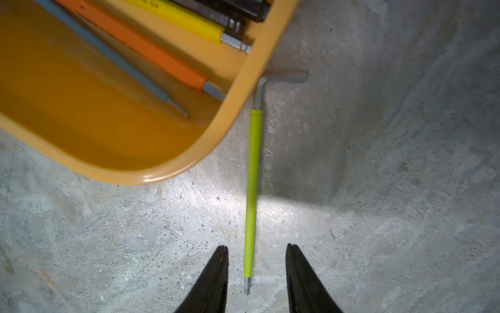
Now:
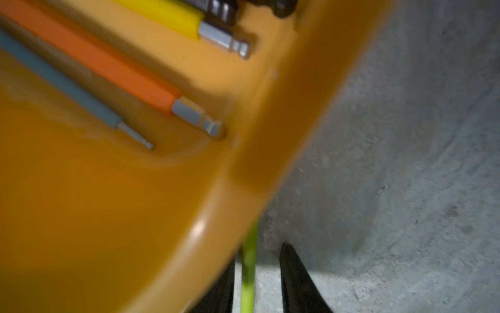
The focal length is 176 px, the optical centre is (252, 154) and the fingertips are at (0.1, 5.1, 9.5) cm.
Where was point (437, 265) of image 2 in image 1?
[395, 211]
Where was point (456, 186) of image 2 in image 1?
[404, 147]
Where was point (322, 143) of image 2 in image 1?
[303, 114]
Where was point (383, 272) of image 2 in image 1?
[353, 216]
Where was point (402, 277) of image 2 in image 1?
[368, 221]
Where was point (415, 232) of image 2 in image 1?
[376, 183]
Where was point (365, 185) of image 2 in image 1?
[335, 146]
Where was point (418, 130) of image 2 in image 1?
[372, 104]
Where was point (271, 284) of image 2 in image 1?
[268, 223]
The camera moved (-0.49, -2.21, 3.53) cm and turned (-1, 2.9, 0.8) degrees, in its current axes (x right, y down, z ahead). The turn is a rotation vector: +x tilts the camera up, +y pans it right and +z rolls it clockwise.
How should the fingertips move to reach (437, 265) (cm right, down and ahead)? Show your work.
Same point in image 1: (395, 211)
Lens distortion: small
With the camera's turn undone = (395, 211) rotated by (1, -2.9, -0.8) degrees = (381, 204)
Parallax in y = 204 - 265 = -61 px
Pixels from centre = 204 - 154 = 50 px
Depth = (focal length × move down - pixels from centre × move ahead) / parallax = (176 × (-2.21) - 50 × 3.53) / (-61) = (-388.96 - 176.5) / (-61) = -565.46 / (-61) = 9.3 cm
Right of the camera ≈ 9.8 cm
Down from the camera ≈ 5.5 cm
Offset = (right, down, depth) - fingertips = (9.8, 5.5, 9.3) - (0.1, 5.1, 9.5) = (9.7, 0.4, -0.2) cm
Between the fingers? no
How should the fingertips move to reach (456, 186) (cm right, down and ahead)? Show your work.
Same point in image 1: (404, 147)
Lens distortion: small
With the camera's turn undone = (404, 147) rotated by (1, -2.9, -0.8) degrees = (389, 142)
Parallax in x = 389 - 456 = -67 px
Pixels from centre = 389 - 252 = 137 px
Depth = (focal length × move right - pixels from centre × move ahead) / parallax = (176 × (-0.49) - 137 × 3.53) / (-67) = (-86.24 - 483.61) / (-67) = -569.85 / (-67) = 8.5 cm
Right of the camera = (x - centre x) × depth / focal length = (456 - 252) × 8.5 / 176 = 9.9 cm
Down from the camera = (y - centre y) × depth / focal length = (186 - 154) × 8.5 / 176 = 1.5 cm
Offset = (right, down, depth) - fingertips = (9.9, 1.5, 8.5) - (0.1, 5.1, 9.5) = (9.8, -3.6, -1.0) cm
Between the fingers? no
